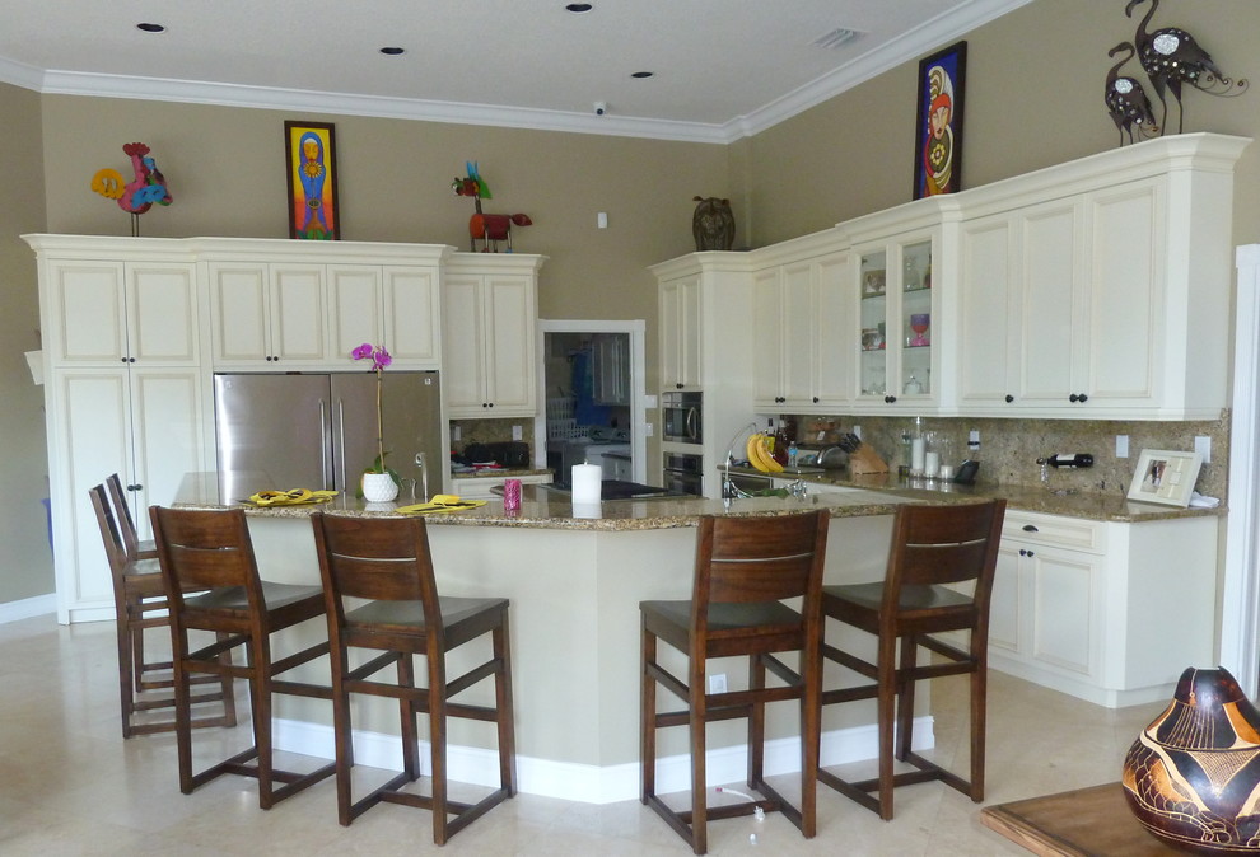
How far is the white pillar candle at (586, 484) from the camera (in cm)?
336.1
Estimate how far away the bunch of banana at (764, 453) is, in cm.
512.5
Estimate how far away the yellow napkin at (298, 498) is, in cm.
366.4
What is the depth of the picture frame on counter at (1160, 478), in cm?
405.9
